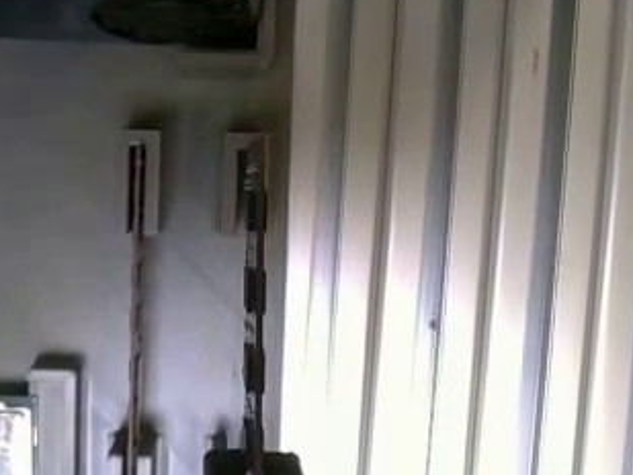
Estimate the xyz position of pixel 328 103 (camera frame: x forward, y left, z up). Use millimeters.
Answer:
(296, -4, 48)

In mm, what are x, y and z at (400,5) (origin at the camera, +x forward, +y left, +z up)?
(296, -29, 83)

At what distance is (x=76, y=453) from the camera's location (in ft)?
0.925

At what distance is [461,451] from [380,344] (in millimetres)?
51

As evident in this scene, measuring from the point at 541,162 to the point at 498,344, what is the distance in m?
0.069

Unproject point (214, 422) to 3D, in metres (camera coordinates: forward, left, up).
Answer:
(0.294, 0.038, -0.068)

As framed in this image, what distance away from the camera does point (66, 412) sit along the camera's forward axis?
0.276 metres

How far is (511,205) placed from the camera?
0.308m

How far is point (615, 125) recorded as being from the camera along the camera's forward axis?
31.2cm

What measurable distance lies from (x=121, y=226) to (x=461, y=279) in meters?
0.126

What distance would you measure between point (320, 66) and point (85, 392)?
0.477ft

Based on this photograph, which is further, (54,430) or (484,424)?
(484,424)

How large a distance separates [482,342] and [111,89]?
0.164 metres

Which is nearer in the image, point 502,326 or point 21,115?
point 21,115

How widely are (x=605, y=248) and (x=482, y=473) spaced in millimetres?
95

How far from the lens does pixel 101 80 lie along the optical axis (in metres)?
0.280

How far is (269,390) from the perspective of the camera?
0.293 meters

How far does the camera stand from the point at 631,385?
32.0 cm

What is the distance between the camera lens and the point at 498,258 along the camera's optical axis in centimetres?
30.9

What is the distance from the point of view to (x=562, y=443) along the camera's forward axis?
0.318 metres
